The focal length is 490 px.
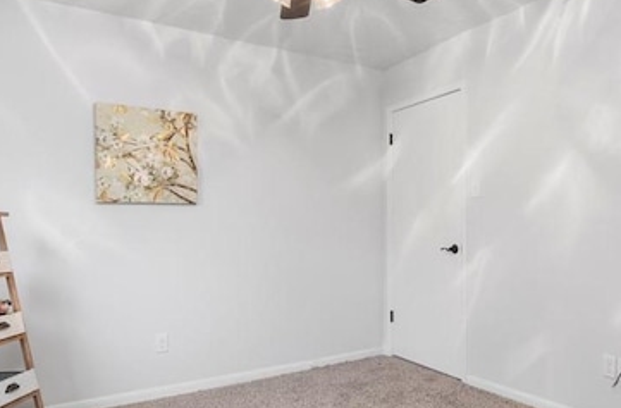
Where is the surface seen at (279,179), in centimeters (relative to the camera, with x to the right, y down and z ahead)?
(-21, -17, 356)

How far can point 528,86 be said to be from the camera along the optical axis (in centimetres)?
281

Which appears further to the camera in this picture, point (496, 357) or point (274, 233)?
point (274, 233)

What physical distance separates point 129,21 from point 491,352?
9.87 feet

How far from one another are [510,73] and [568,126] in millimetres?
548

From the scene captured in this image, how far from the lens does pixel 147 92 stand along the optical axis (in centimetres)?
316

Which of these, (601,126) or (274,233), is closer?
(601,126)

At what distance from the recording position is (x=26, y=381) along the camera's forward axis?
241cm

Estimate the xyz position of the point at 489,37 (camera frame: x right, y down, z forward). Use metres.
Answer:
(1.14, -1.05, 3.07)

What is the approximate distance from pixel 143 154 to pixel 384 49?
5.93ft

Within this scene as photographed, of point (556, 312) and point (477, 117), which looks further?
point (477, 117)

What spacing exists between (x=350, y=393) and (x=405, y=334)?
0.89 metres

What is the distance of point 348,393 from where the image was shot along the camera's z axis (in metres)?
3.01

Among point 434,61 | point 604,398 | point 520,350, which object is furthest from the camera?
point 434,61

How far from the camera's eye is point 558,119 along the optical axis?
8.63 feet

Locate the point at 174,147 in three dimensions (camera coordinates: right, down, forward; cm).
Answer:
(-84, -35, 319)

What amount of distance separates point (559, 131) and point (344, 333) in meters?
2.10

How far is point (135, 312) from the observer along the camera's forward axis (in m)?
3.06

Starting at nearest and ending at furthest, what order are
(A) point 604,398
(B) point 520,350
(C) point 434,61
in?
1. (A) point 604,398
2. (B) point 520,350
3. (C) point 434,61

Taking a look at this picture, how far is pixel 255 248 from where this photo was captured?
3459 mm

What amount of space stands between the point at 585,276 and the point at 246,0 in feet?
7.77

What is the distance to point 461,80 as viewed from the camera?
10.7 feet

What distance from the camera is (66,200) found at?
292 cm
